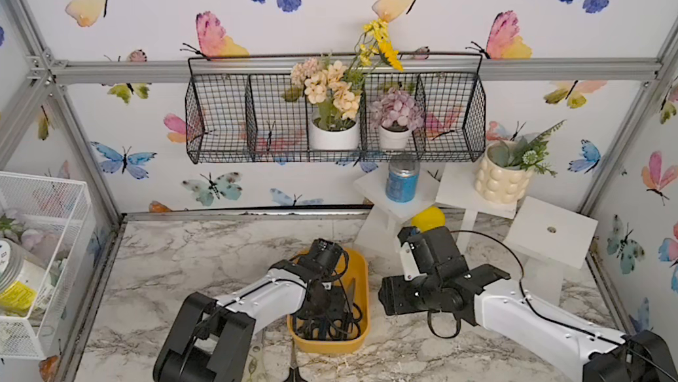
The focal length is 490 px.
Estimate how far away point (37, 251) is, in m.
0.78
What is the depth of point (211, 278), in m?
1.12
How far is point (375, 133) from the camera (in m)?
0.93
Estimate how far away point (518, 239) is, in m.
0.98
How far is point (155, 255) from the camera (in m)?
1.16
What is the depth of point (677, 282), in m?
0.95
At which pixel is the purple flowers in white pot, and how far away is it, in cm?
(395, 113), 89.6 cm
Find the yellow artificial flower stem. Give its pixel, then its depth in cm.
(377, 40), 83.3 cm
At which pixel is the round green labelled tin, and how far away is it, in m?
(12, 276), 0.645 m
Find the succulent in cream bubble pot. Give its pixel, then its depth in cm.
(506, 169), 87.5 cm
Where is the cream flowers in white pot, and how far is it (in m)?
(332, 93), 0.822 m
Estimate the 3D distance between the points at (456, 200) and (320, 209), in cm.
41.1
